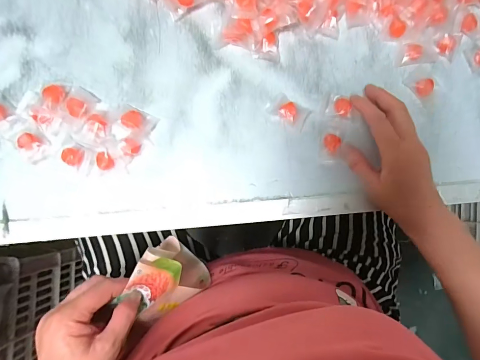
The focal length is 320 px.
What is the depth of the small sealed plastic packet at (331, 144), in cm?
38.4
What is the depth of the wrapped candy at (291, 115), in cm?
38.4
